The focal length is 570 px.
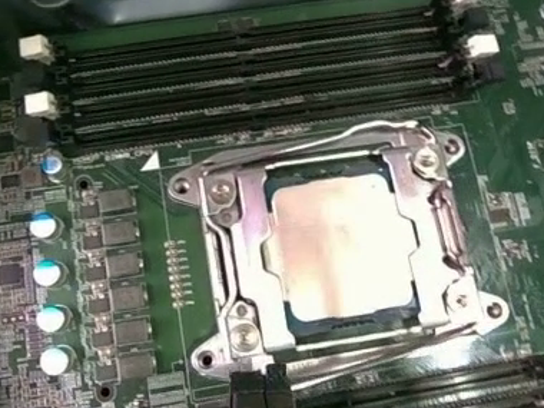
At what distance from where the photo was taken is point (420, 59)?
0.204m

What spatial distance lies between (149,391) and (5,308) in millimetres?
53

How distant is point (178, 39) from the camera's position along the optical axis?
0.195 m

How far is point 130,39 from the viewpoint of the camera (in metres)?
0.197

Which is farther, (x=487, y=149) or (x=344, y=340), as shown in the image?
(x=487, y=149)

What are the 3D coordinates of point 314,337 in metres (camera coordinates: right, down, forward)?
(0.013, 0.041, 0.181)

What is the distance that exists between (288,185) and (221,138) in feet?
0.094

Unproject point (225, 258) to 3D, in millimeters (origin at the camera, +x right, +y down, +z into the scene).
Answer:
(-15, 17, 181)

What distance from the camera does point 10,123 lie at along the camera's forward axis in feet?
0.611

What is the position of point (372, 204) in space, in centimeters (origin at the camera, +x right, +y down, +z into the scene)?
(3.2, 0.0, 18.6)

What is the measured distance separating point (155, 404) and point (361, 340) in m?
0.066

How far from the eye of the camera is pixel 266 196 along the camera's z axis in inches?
7.30

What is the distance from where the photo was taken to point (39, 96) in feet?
0.558

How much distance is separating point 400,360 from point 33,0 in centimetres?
16.4

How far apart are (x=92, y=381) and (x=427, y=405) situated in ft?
0.338

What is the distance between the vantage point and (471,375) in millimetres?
185

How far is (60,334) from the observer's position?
0.571ft

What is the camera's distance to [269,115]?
194mm

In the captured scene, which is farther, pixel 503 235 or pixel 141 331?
pixel 503 235

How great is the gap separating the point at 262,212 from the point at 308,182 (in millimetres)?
19

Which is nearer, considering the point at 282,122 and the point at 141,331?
the point at 141,331
